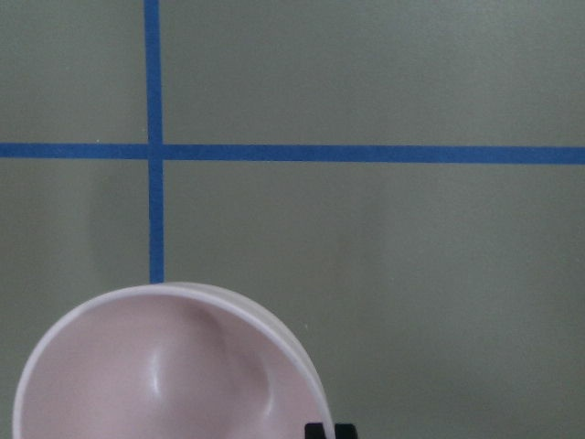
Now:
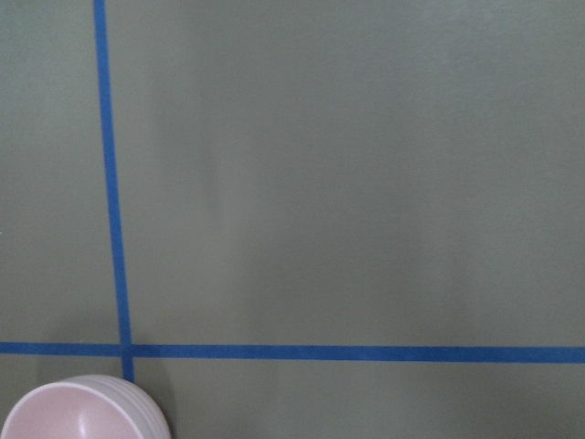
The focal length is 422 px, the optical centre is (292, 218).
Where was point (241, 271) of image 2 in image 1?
[305, 58]
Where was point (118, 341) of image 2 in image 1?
[147, 140]
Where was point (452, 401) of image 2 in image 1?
[530, 209]
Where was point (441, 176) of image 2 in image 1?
out of view
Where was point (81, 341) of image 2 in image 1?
[96, 141]
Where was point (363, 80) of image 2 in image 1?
out of view
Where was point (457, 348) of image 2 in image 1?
[543, 151]
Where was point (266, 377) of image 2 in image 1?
[322, 183]
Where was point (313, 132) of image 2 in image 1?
out of view
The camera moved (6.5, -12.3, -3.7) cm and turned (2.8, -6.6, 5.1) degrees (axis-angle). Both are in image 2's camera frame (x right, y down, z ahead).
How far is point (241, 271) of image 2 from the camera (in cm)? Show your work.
Same point in image 1: (305, 58)
Lens distortion: small
With the camera's turn undone = (305, 58) rotated by (-2.8, 6.6, -5.1) degrees = (340, 77)
Disparity in y = 77 - 271 = -194 px
Pixels from centre = 77 - 218 = -141 px
Depth = (focal length * move down - pixels from centre * move ahead) / disparity = (422 * (-12.3) - (-141) * (-3.7)) / (-194) = (-5190.6 - 521.7) / (-194) = -5712.3 / (-194) = 29.4 cm
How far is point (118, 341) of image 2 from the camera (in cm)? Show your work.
Same point in image 1: (147, 140)
Lens distortion: small
With the camera's turn undone = (147, 140) rotated by (-2.8, 6.6, -5.1) degrees = (195, 174)
Disparity in y = 174 - 341 = -167 px
Pixels from centre = 174 - 218 = -44 px
Depth = (focal length * move down - pixels from centre * move ahead) / disparity = (422 * (-12.3) - (-44) * (-3.7)) / (-167) = (-5190.6 - 162.8) / (-167) = -5353.4 / (-167) = 32.1 cm
